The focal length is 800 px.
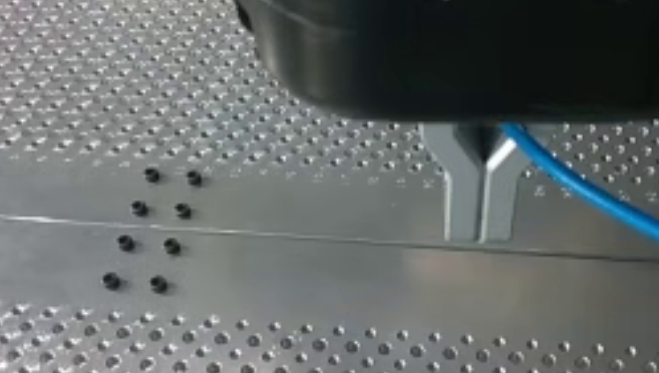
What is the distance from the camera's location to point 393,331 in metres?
0.497

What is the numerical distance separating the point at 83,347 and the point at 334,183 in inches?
7.64

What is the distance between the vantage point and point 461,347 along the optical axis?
48.6 cm

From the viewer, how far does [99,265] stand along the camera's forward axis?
54.6 cm

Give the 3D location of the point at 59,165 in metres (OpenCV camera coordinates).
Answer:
(-0.192, -0.015, 0.605)

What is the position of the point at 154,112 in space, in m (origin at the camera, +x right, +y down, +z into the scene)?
(-0.133, -0.057, 0.636)

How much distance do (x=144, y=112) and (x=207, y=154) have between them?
0.070 meters

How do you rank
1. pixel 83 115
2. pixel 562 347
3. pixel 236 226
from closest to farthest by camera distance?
pixel 562 347 → pixel 236 226 → pixel 83 115

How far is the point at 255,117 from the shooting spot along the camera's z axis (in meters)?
0.626

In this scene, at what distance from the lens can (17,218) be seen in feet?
1.891

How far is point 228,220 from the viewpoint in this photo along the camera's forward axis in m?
0.563

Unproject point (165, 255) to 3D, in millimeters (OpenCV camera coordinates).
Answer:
(-107, 45, 547)

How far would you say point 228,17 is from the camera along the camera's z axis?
0.707 m

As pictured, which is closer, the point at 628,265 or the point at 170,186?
the point at 628,265

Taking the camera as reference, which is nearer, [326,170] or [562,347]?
[562,347]

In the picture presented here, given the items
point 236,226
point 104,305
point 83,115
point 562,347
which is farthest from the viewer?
point 83,115

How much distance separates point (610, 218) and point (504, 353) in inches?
5.25

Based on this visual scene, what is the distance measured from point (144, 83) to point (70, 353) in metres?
0.239

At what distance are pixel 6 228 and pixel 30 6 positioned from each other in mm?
247

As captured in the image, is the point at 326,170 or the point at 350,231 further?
the point at 326,170

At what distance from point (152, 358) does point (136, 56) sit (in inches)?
11.11

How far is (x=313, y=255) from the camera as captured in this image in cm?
53.9

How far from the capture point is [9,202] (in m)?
0.586
